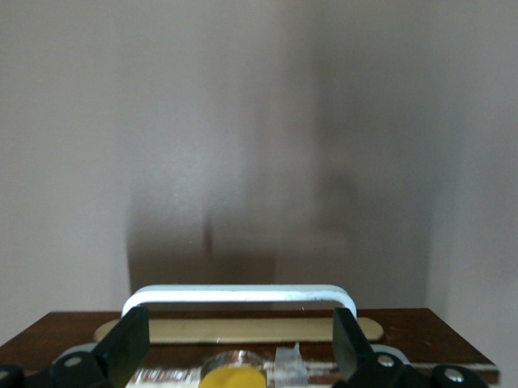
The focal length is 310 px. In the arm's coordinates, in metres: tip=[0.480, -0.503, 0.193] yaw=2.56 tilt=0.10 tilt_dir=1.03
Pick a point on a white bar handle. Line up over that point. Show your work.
White bar handle: pixel (239, 294)
Spot straight below the gripper: (251, 219)
Error right in the image ~ -0.005 m
Error up in the image ~ -0.018 m
Image right, in the arm's axes = (cos(yaw), sin(yaw)) = (cos(2.56), sin(2.56)) = (-0.836, 0.549)
Image up, in the arm's axes = (-sin(yaw), cos(yaw)) = (-0.549, -0.836)
Move = error right * image right + error up * image up = -0.005 * (-0.836, 0.549) + (-0.018) * (-0.549, -0.836) = (0.014, 0.012) m
Goal = tip + move = (0.480, -0.503) + (0.014, 0.012) = (0.494, -0.491) m
Distance to move = sqrt(0.014**2 + 0.012**2) = 0.018 m
Lined up already (within 0.02 m)? 0.018 < 0.02, so yes
